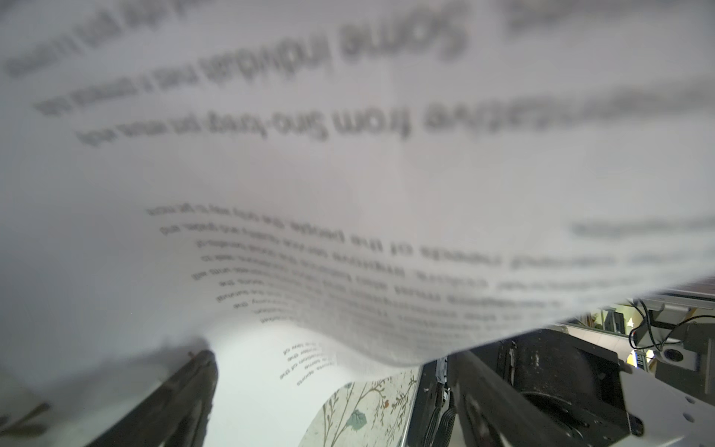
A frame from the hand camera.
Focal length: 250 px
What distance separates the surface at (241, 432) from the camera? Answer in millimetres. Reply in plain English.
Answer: The z-distance from the camera to the surface at (241, 432) is 110 millimetres.
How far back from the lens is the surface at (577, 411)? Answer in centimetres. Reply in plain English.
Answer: From the viewpoint of this photo, the surface at (577, 411) is 19.9 centimetres away.
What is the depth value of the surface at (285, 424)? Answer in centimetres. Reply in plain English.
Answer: The estimated depth of the surface at (285, 424) from the camera is 13.0 centimetres.
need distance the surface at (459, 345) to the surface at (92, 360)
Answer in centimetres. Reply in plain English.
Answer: Between the surface at (459, 345) and the surface at (92, 360), the distance is 11.1 centimetres.
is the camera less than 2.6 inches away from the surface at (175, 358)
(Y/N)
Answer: N
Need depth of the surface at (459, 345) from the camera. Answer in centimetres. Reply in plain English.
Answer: Measured from the camera, the surface at (459, 345) is 8.0 centimetres away.
